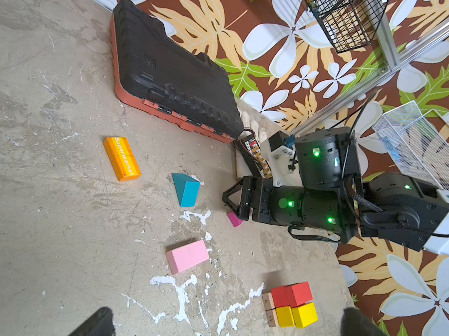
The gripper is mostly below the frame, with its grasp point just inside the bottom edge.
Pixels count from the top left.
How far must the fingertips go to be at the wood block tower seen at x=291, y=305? 13.1 inches
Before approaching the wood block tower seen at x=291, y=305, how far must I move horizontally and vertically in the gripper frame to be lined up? right 4.3 inches / down 9.5 inches
